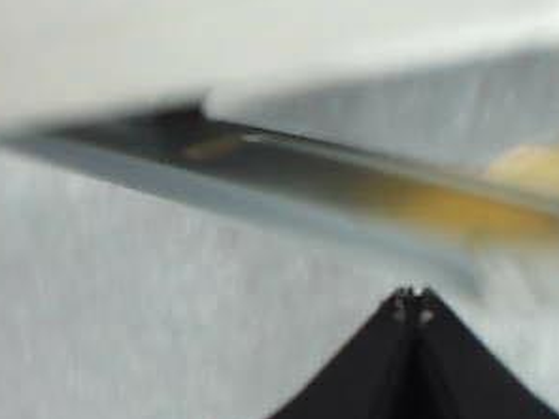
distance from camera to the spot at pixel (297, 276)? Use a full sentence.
Relative to the camera, the spot at pixel (297, 276) sits at a depth of 330 millimetres.
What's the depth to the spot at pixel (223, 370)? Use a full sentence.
The distance from the camera to the spot at pixel (223, 370) is 307 millimetres.
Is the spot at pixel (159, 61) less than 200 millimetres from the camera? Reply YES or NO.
YES
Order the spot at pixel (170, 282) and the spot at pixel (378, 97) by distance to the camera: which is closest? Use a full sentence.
Between the spot at pixel (170, 282) and the spot at pixel (378, 97), the lens is nearest to the spot at pixel (170, 282).
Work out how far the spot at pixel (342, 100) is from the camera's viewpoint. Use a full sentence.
The photo places the spot at pixel (342, 100) at a depth of 351 millimetres.
